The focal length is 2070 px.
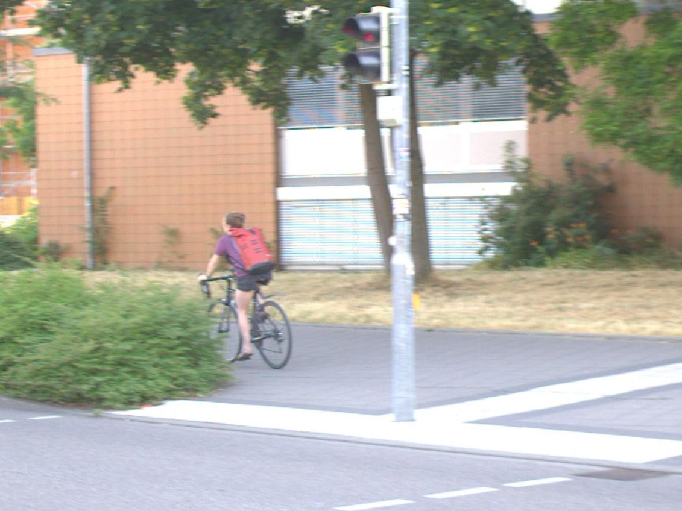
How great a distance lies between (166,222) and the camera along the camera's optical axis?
146ft

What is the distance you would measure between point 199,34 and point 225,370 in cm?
1206

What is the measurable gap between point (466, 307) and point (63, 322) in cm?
800

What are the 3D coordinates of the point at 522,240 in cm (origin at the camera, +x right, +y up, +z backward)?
(333, 28, -3793)

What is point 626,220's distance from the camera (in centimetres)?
3856

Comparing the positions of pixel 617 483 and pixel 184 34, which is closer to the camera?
pixel 617 483

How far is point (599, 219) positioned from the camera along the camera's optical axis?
3794 cm

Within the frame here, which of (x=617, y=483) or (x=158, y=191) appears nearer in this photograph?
(x=617, y=483)

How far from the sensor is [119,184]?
1778 inches

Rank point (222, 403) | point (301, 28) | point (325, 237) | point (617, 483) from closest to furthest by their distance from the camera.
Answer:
point (617, 483)
point (222, 403)
point (301, 28)
point (325, 237)

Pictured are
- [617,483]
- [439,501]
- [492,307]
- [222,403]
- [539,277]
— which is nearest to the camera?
[439,501]

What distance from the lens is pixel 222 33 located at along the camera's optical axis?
28.2 meters

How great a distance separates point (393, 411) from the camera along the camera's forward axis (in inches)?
665

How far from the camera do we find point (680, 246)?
37590 millimetres

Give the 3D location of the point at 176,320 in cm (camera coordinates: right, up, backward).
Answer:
(-151, -59, -1889)

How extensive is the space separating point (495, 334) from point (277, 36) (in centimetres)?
651

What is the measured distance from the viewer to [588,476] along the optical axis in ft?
43.5

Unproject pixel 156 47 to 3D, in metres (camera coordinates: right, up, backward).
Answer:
(-2.63, 2.96, -29.48)

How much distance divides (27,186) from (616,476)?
213ft

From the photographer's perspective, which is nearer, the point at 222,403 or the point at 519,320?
the point at 222,403

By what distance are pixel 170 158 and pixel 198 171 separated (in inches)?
30.5

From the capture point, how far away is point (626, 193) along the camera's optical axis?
127ft

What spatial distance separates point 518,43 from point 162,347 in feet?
21.2
